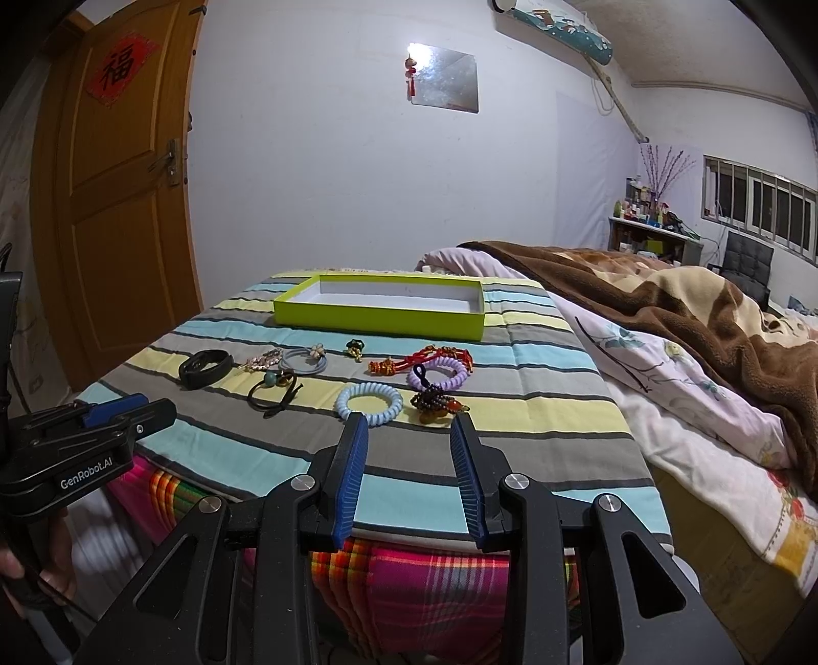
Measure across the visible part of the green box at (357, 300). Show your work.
Actual size ≈ 29.4 cm
Opposite edges: (282, 294), (484, 311)
Size in the image = √((484 - 282)² + (311 - 294)²) = 203 px
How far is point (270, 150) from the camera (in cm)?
113.7
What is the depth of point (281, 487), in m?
0.072
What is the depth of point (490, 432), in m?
0.228
